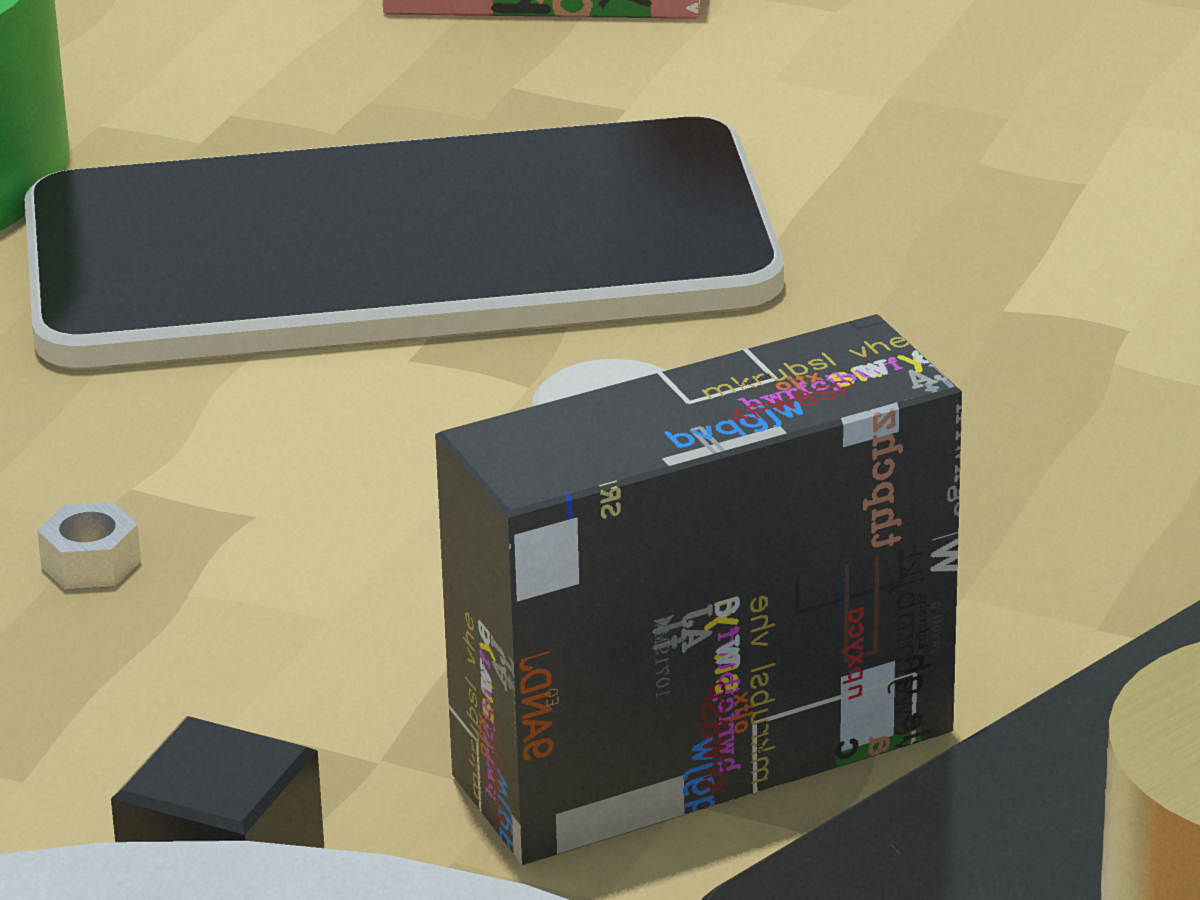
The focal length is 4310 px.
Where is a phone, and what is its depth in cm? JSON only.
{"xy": [396, 242], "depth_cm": 88.5}
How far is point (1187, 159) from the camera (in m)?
0.925
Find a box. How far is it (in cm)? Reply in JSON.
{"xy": [699, 583], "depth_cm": 70.6}
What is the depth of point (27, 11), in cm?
89.8
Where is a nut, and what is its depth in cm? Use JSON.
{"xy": [89, 545], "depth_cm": 79.0}
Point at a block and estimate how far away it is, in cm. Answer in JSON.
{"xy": [222, 790], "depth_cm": 69.7}
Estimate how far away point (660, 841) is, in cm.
72.4
